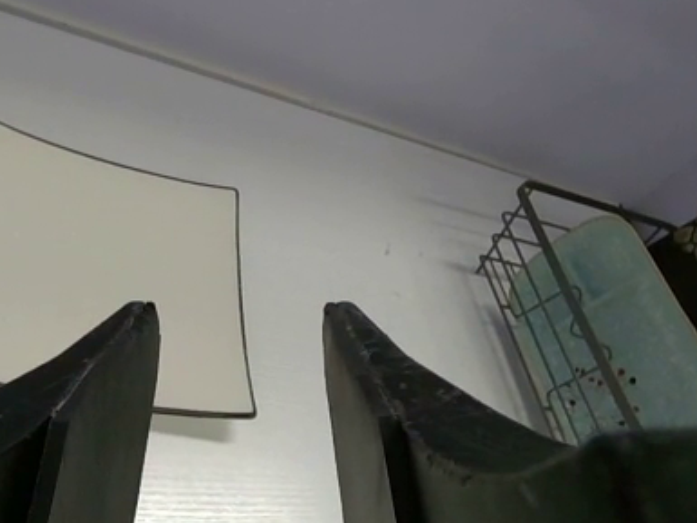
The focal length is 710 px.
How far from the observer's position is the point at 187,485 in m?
0.427

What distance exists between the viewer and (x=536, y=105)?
2.945 feet

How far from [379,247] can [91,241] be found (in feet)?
0.946

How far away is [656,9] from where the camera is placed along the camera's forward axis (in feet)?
2.666

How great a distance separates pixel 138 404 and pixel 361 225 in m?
0.577

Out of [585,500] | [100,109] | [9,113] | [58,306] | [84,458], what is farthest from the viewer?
[100,109]

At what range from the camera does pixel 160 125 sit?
625 mm

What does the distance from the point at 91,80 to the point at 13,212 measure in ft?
0.629

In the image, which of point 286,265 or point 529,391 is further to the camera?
point 529,391

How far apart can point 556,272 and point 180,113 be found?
1.225 ft

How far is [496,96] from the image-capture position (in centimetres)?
87.3

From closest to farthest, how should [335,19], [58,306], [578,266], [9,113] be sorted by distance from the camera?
[58,306] < [9,113] < [578,266] < [335,19]

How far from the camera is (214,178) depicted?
2.044 feet

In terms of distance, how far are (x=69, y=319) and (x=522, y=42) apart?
0.598 m

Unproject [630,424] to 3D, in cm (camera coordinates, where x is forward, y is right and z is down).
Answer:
(56.7, 21.2, 12.3)

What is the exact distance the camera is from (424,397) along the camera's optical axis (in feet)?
0.306

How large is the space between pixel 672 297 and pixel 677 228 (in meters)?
0.145

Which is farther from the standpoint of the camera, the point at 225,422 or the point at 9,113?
the point at 9,113

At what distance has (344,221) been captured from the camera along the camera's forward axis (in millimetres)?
686

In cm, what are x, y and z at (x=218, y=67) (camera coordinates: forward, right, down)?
(74.2, -14.0, -20.8)

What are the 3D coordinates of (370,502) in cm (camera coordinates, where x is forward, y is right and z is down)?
(9.0, 0.2, 3.0)

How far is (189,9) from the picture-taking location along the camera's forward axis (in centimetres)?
69.2
